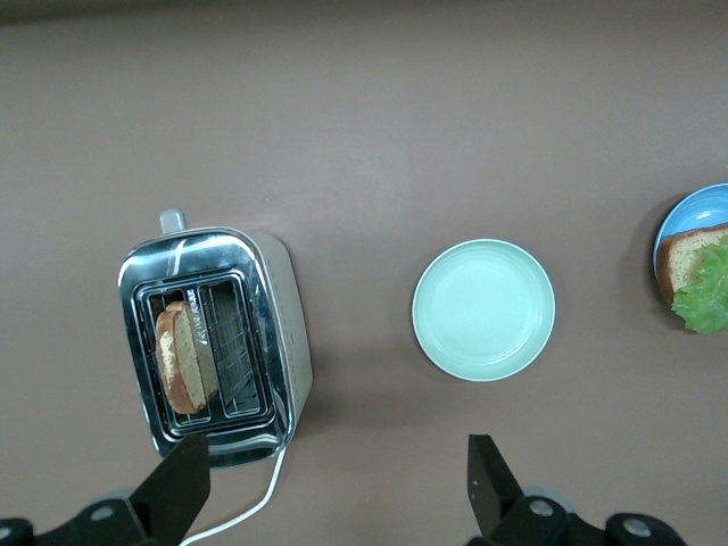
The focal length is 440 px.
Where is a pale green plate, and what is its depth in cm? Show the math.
Position in the image: (485, 309)
Opposite edges: (412, 310), (555, 310)
Span in pixels = 555 - 412 = 143 px
Actual span ≈ 19.9 cm
Distance = focal length * actual span / span in pixels = 440 * 19.9 / 143 = 61.2 cm
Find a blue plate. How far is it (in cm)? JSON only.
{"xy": [695, 211], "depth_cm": 61.0}
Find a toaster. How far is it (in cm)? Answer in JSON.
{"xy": [266, 341], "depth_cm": 44.8}
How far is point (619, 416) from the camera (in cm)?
64.2
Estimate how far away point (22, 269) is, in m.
0.617
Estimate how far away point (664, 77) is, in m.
0.606
